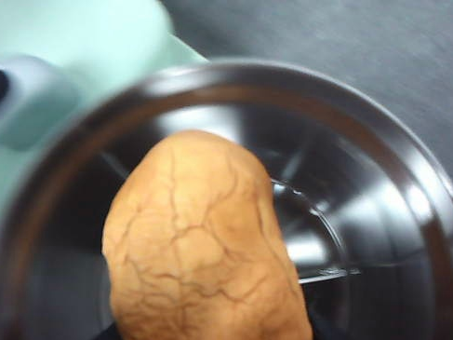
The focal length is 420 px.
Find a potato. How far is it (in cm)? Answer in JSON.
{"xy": [208, 306], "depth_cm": 9.2}
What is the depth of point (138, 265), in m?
0.095
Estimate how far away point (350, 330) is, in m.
0.183
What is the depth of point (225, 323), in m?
0.092
